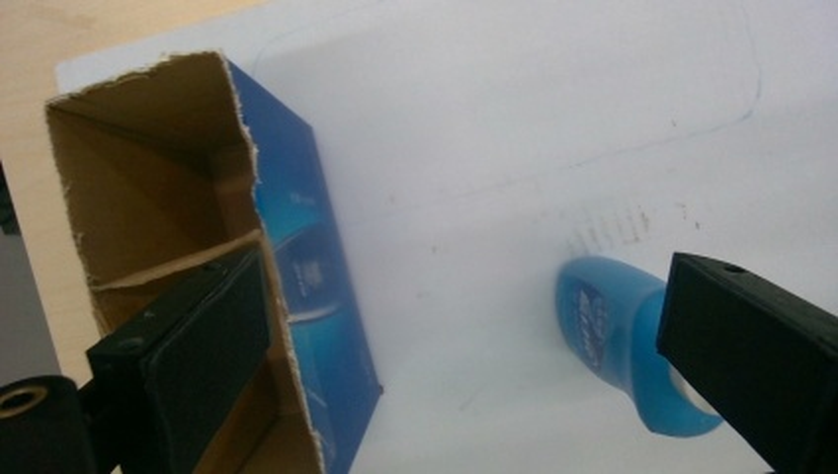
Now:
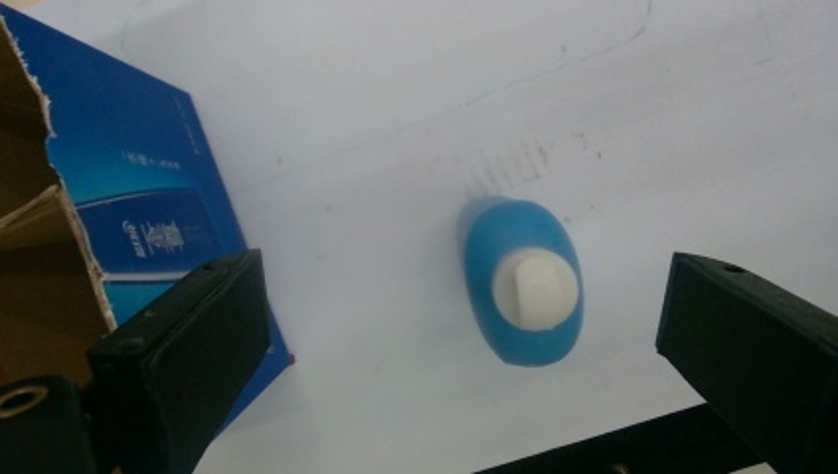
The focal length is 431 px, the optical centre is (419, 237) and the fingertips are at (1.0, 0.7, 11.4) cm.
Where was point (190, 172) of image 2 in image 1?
[319, 207]
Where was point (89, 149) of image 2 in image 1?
[275, 192]
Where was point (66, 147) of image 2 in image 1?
[265, 192]
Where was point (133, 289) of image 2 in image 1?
[302, 329]
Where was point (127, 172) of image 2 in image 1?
[291, 212]
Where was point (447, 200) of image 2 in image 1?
[548, 253]
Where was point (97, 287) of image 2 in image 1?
[284, 328]
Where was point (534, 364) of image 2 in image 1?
[679, 435]
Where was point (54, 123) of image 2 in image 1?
[259, 171]
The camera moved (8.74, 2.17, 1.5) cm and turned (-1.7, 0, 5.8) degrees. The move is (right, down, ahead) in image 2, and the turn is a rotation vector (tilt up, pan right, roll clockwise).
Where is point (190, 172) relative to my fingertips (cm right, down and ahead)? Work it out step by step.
In image 1: (319, 207)
Lens distortion: small
Corrected for the turn = (319, 207) rotated by (1.7, 0, -5.8) degrees = (316, 204)
Shift in x = 316 - 190 = 126 px
Pixels from centre = 316 - 419 = -103 px
Depth = (focal length · move right - pixels from centre · move ahead) / shift = (431 · 8.74 - (-103) · 1.5) / 126 = (3766.94 - (-154.5)) / 126 = 3921.44 / 126 = 31.1 cm
Right of the camera ≈ -16.7 cm
Down from the camera ≈ -4.7 cm
From the fingertips = (right, down, depth) - fingertips = (-16.7, -4.7, 31.1) - (1.0, 0.7, 11.4) = (-17.7, -5.4, 19.7) cm
Is that point where the fingertips would close? no
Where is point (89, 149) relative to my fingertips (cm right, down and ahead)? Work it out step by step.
In image 1: (275, 192)
Lens distortion: small
Corrected for the turn = (275, 192) rotated by (1.7, 0, -5.8) degrees = (270, 194)
Shift in x = 270 - 89 = 181 px
Pixels from centre = 270 - 419 = -149 px
Depth = (focal length · move right - pixels from centre · move ahead) / shift = (431 · 8.74 - (-149) · 1.5) / 181 = (3766.94 - (-223.5)) / 181 = 3990.44 / 181 = 22.0 cm
Right of the camera ≈ -17.0 cm
Down from the camera ≈ -4.6 cm
From the fingertips = (right, down, depth) - fingertips = (-17.0, -4.6, 22.0) - (1.0, 0.7, 11.4) = (-18.0, -5.3, 10.6) cm
Is that point where the fingertips would close? no
